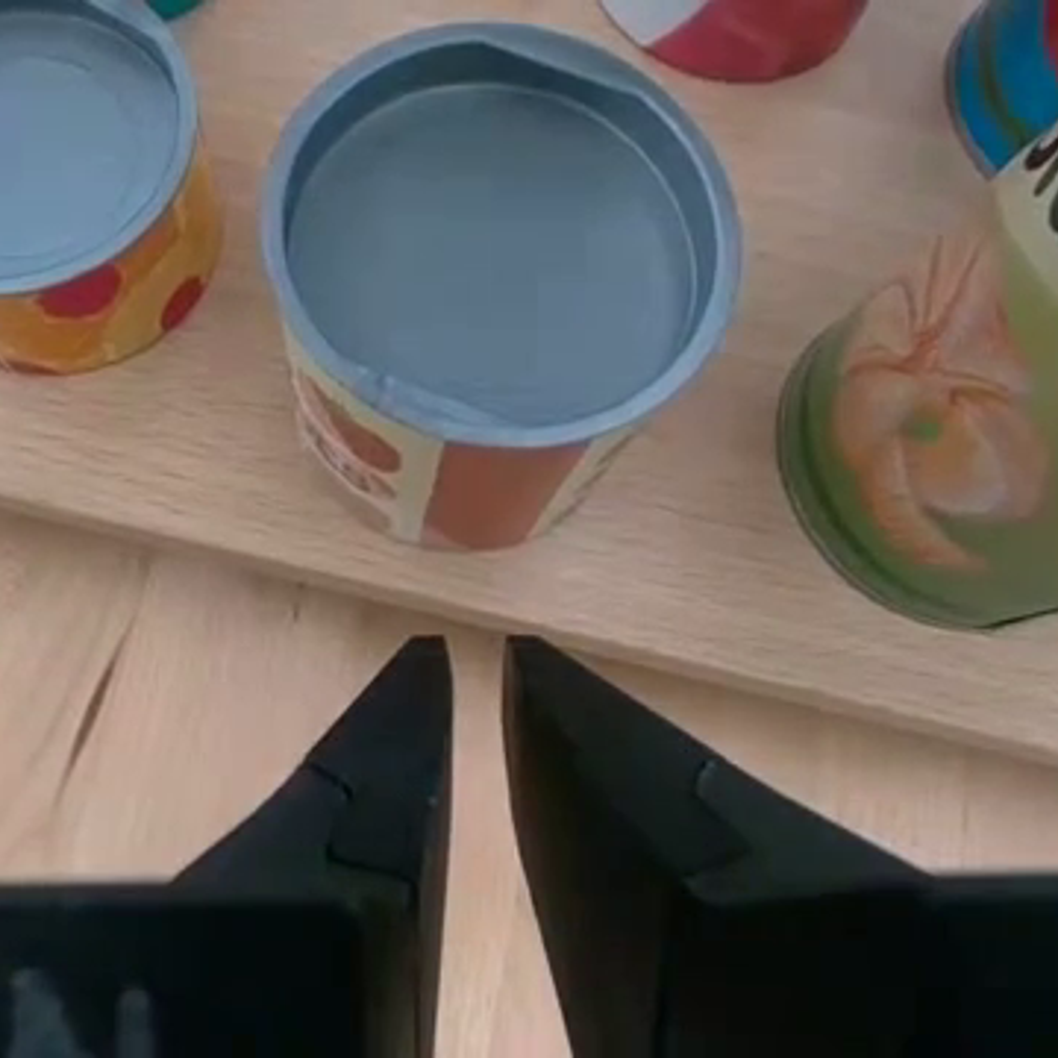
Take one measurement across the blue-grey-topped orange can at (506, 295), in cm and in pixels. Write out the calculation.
Actual size ≈ 6.4 cm
Endpoints: (298, 106), (646, 422)
Size in pixels = √((646 - 298)² + (422 - 106)²) = 470 px
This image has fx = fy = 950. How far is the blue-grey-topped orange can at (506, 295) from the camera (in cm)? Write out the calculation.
Depth = focal length × actual size / size in pixels = 950 × 6.4 / 470 = 12.9 cm
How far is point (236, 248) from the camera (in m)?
0.187
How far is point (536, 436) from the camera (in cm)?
12.1
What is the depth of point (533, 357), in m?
0.126
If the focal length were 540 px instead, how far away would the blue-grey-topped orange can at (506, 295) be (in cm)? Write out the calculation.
Depth = focal length × actual size / size in pixels = 540 × 6.4 / 470 = 7.4 cm
